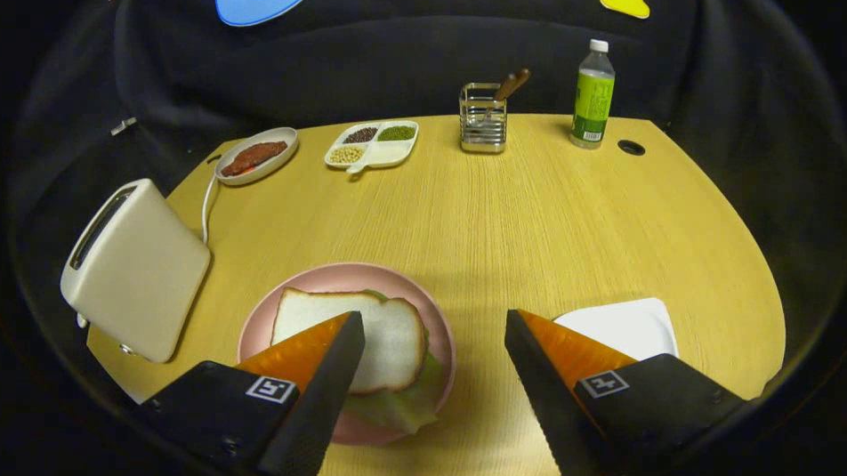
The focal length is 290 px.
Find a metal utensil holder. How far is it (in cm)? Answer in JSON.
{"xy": [483, 118], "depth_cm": 43.7}
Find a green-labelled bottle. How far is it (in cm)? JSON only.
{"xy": [593, 95], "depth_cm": 38.5}
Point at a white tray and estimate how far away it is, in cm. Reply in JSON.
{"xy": [628, 325], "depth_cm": 20.0}
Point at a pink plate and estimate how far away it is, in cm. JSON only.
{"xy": [323, 284], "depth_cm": 26.6}
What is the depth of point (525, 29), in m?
0.486
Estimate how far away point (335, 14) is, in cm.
46.5
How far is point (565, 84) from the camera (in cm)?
57.2
